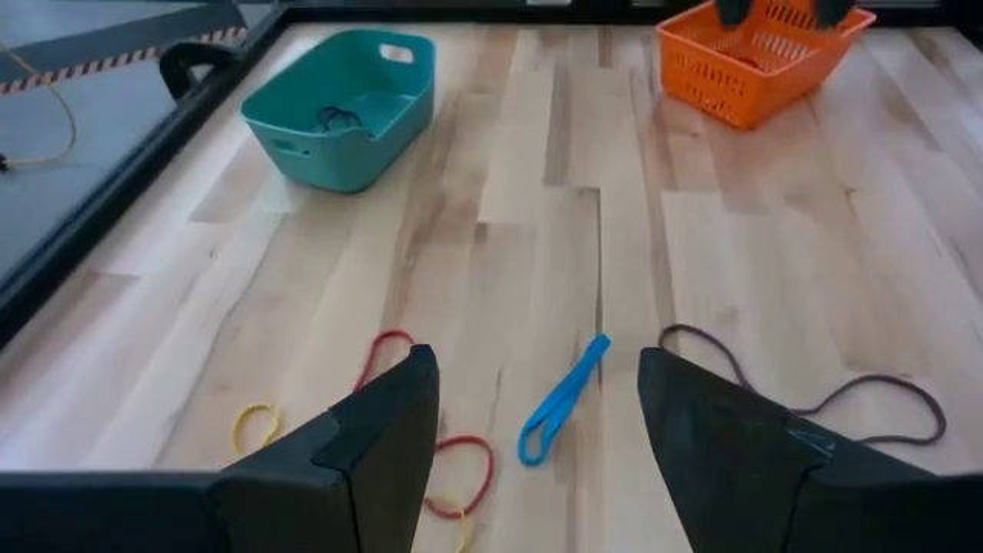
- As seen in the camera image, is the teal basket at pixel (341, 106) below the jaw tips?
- No.
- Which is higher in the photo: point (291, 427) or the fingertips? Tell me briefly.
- The fingertips are higher in the photo.
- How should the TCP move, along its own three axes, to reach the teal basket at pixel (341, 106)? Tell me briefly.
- Should be 15.1cm to the left, 5.1cm up and 37.8cm forward.
